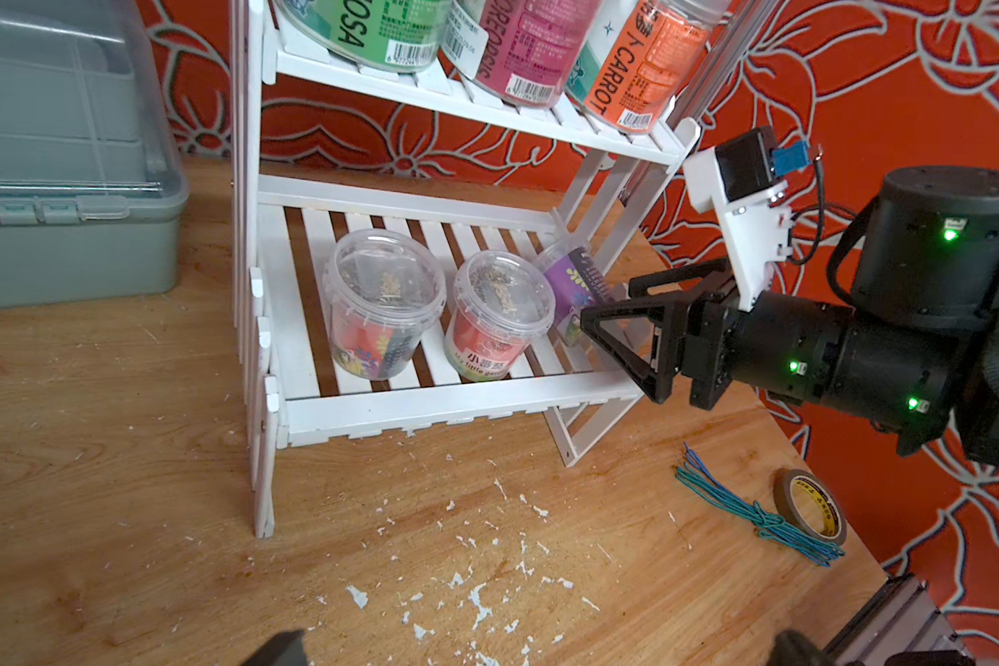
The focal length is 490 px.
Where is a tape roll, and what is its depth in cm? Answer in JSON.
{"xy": [796, 480], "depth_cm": 65.0}
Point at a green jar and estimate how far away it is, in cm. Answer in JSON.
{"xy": [372, 7], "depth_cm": 22.1}
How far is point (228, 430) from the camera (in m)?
0.390
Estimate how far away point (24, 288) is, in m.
0.357
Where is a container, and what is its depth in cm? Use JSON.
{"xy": [502, 314], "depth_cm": 31.6}
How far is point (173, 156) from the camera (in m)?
0.346
